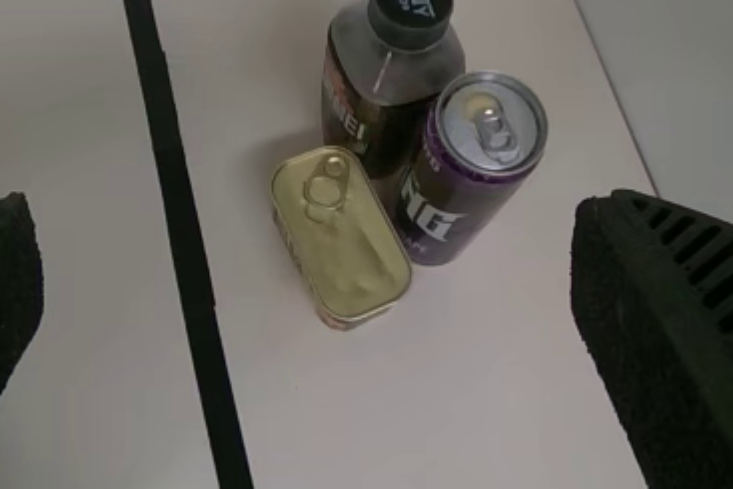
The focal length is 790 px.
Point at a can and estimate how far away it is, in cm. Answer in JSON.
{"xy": [488, 124], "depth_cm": 37.1}
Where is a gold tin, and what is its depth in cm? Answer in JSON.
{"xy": [328, 214], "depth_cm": 45.2}
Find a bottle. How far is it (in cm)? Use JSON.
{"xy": [394, 50], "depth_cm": 38.9}
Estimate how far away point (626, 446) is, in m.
0.47
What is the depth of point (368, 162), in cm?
46.8
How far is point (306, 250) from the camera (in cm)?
44.4
